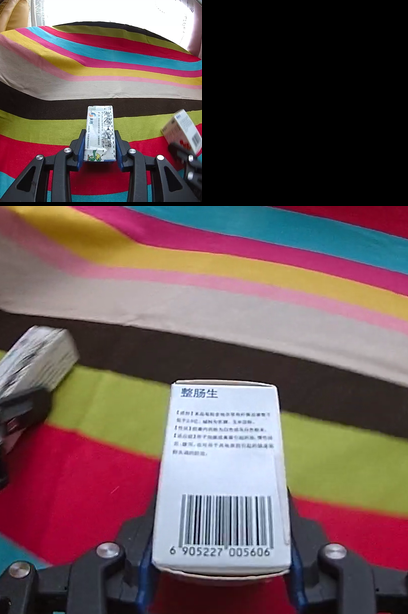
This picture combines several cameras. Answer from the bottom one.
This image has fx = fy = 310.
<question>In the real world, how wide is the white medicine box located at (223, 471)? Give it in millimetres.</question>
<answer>39</answer>
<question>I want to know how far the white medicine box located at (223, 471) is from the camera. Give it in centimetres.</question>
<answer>9</answer>
